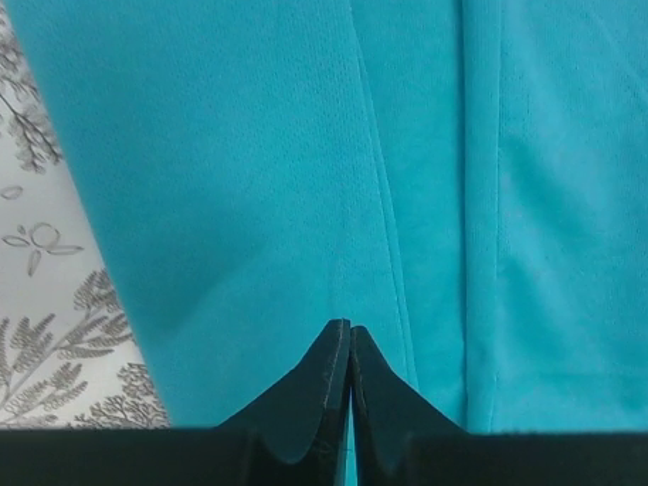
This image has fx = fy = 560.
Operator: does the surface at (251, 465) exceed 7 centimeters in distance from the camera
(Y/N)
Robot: N
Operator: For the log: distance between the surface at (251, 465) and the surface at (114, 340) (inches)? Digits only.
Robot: 7.1
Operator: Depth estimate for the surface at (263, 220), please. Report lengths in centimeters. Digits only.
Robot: 19.5
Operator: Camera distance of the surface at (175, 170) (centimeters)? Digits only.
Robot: 18.2
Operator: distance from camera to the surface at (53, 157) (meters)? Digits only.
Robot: 0.173
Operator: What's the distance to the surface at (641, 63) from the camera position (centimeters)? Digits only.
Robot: 20.9
